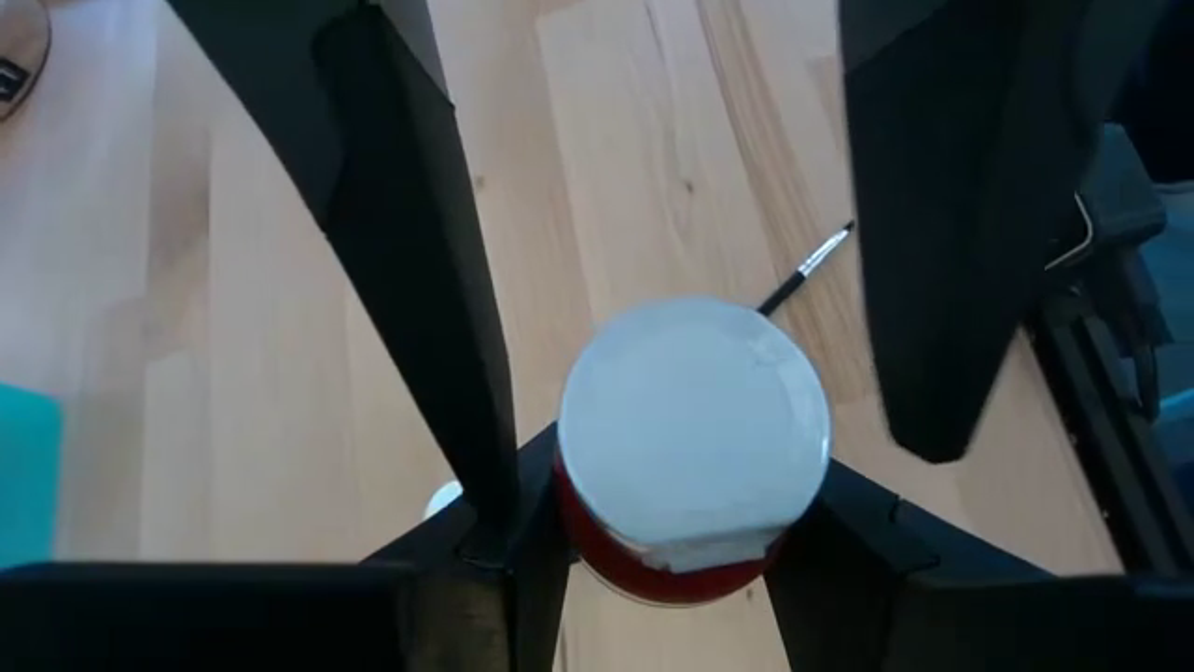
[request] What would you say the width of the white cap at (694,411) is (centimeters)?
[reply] Around 2.6 cm
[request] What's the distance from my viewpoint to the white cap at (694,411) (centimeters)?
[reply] Around 5.7 cm
